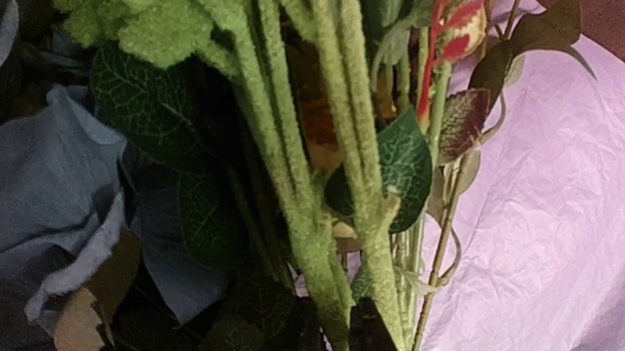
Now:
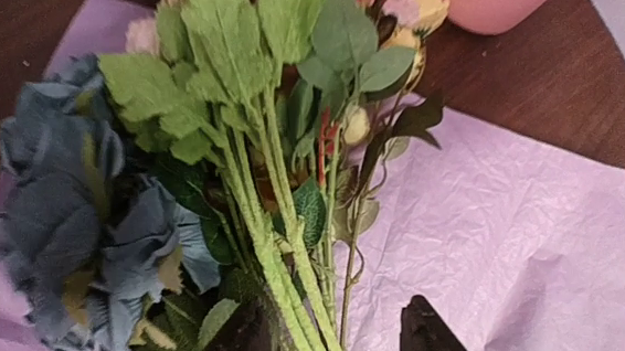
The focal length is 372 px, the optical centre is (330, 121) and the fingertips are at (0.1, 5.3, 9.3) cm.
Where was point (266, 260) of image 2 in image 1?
[314, 267]
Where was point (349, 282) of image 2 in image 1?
[435, 282]
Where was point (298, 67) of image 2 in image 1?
out of view
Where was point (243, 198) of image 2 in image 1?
[272, 140]
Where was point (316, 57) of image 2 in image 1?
out of view
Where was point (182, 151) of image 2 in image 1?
[146, 39]
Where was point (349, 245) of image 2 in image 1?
[440, 224]
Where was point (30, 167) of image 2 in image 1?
out of view
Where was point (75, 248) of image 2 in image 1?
out of view
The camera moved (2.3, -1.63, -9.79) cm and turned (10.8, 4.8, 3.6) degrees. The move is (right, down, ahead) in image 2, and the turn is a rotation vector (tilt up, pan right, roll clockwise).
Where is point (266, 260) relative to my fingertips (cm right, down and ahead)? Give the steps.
In image 1: (314, 267)
Lens distortion: small
With the camera's turn undone = (314, 267) rotated by (-10.8, -4.8, -3.6) degrees = (292, 359)
Parallax in y = 359 - 260 = 99 px
Pixels from centre = 359 - 121 = 238 px
Depth = (focal length · move down - pixels from centre · move ahead) / parallax = (372 · (-1.63) - 238 · (-9.79)) / 99 = (-606.36 - (-2330.02)) / 99 = 1723.66 / 99 = 17.4 cm
Right of the camera ≈ -3.2 cm
Down from the camera ≈ 6.9 cm
Offset = (right, down, depth) - fingertips = (-3.2, 6.9, 17.4) - (0.1, 5.3, 9.3) = (-3.3, 1.6, 8.1) cm
Between the fingers? no
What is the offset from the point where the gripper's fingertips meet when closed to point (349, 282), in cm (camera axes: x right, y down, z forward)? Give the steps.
In image 1: (435, 282)
Lens distortion: large, but it mostly cancels out here
With the camera's turn undone = (435, 282) rotated by (-10.8, -4.8, -3.6) degrees = (424, 362)
Parallax in y = 362 - 282 = 80 px
Pixels from centre = 362 - 121 = 241 px
Depth = (focal length · move down - pixels from centre · move ahead) / parallax = (372 · (-1.63) - 241 · (-9.79)) / 80 = (-606.36 - (-2359.39)) / 80 = 1753.03 / 80 = 21.9 cm
Right of the camera ≈ 1.2 cm
Down from the camera ≈ 10.1 cm
Offset = (right, down, depth) - fingertips = (1.2, 10.1, 21.9) - (0.1, 5.3, 9.3) = (1.1, 4.8, 12.6) cm
Between the fingers? no
